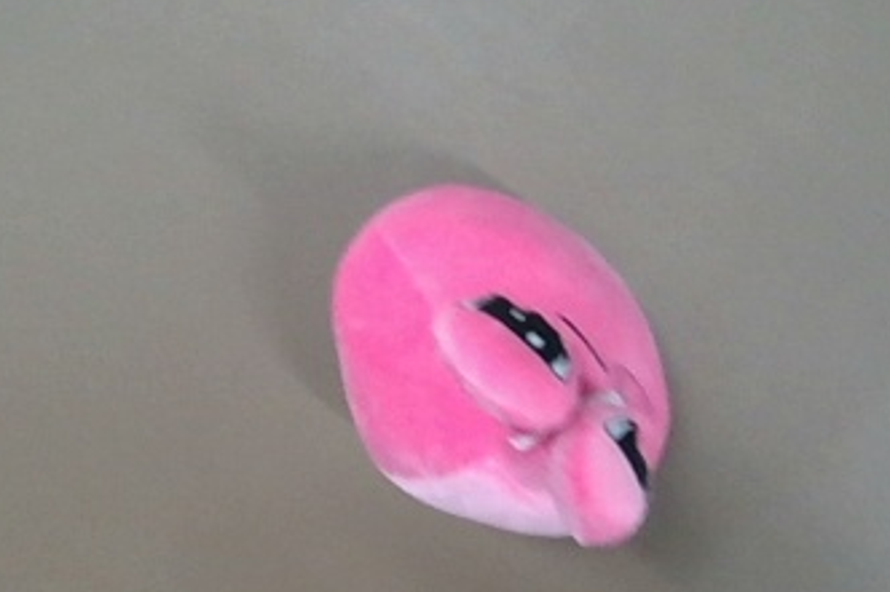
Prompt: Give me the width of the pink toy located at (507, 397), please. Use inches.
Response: I'd say 6.7 inches.

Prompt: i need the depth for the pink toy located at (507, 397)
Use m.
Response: Roughly 0.393 meters from the viewpoint.

